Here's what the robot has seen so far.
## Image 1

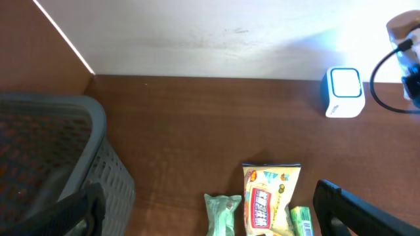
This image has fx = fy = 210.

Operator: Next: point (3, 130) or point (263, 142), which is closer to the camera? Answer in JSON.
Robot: {"result": "point (3, 130)"}
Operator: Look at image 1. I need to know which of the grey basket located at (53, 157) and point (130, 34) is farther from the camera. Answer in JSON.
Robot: {"result": "point (130, 34)"}
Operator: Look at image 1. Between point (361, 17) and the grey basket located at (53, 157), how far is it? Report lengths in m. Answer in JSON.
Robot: {"result_m": 0.835}
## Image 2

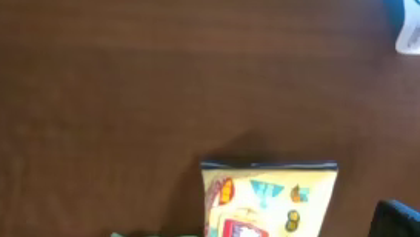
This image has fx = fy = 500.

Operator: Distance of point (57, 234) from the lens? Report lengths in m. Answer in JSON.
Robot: {"result_m": 0.514}
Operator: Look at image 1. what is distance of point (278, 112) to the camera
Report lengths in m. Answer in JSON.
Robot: {"result_m": 0.626}
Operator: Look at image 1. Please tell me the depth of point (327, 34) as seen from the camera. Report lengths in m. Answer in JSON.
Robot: {"result_m": 0.552}
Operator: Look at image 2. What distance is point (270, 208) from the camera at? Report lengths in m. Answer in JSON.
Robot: {"result_m": 0.487}
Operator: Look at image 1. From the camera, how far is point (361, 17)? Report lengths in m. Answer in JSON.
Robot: {"result_m": 0.505}
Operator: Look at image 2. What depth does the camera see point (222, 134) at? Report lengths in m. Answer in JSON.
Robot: {"result_m": 0.580}
